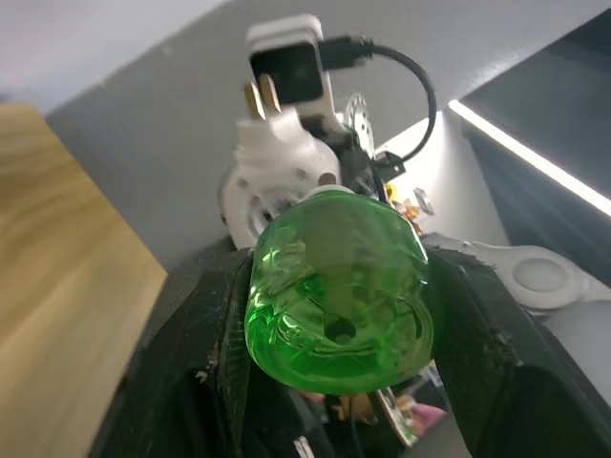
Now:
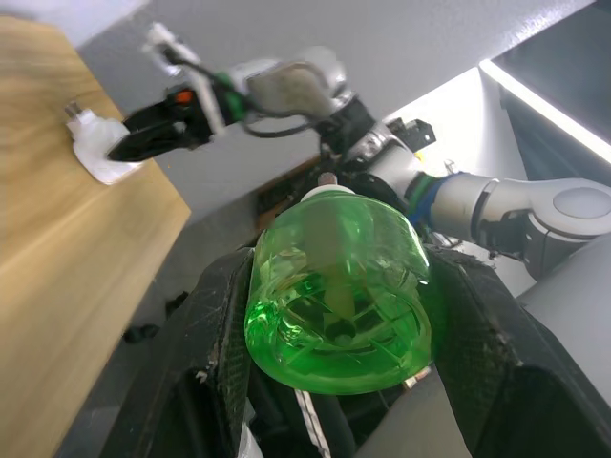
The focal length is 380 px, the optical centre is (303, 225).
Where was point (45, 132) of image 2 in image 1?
[19, 218]
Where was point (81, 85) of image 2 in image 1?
[54, 160]
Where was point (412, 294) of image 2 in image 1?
on the gripper
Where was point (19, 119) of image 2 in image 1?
out of view
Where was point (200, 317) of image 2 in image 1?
on the gripper
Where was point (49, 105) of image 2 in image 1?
[22, 188]
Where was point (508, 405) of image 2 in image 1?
on the gripper
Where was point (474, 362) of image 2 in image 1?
on the gripper
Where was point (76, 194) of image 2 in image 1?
[51, 279]
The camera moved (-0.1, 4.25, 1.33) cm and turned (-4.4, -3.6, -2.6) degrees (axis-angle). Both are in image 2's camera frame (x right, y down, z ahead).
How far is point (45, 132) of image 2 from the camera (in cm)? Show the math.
Same point in image 1: (19, 218)
Lens distortion: small
Corrected for the turn = (19, 218) rotated by (4.4, 3.6, 2.6) degrees = (54, 178)
Shift in y = 178 − 132 = 46 px
Pixels from centre = 178 − 225 = -47 px
Depth = (focal length × move down − pixels from centre × move ahead) / shift = (380 × 4.25 − (-47) × 1.33) / 46 = (1615 − (-62.51)) / 46 = 1677.51 / 46 = 36.5 cm
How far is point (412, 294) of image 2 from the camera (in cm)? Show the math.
Same point in image 1: it moves with the camera, so can't triangulate
Depth ≈ 7.5 cm
